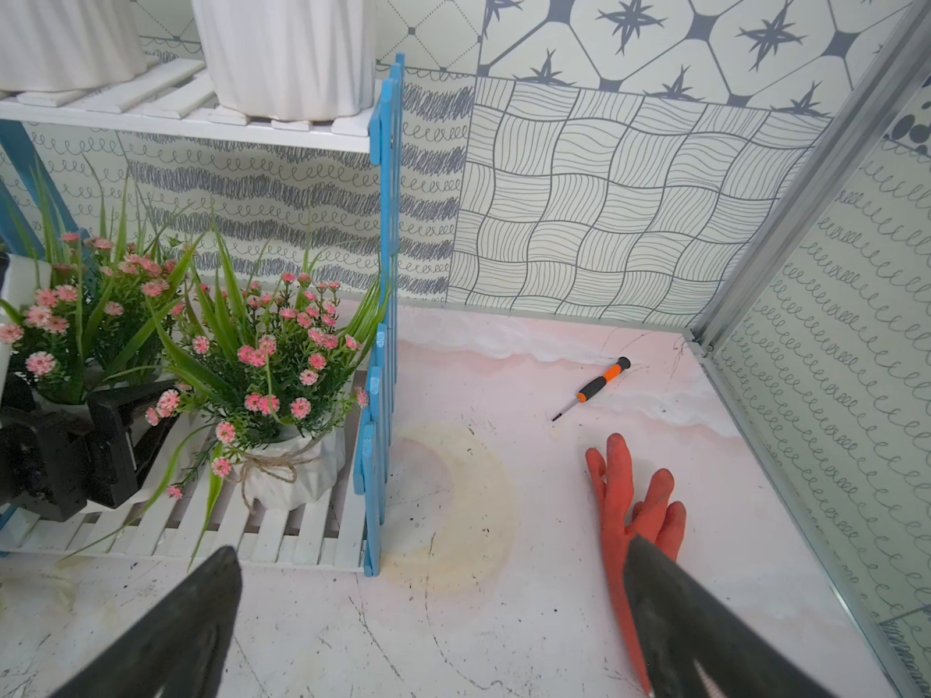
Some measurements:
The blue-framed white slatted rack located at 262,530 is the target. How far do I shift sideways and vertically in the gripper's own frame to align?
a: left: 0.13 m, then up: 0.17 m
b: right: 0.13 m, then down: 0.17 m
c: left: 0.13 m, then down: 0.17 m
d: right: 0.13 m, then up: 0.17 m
c: left: 0.13 m, then down: 0.17 m
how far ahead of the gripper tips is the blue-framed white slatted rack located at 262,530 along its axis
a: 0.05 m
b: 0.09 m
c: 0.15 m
c: 0.15 m
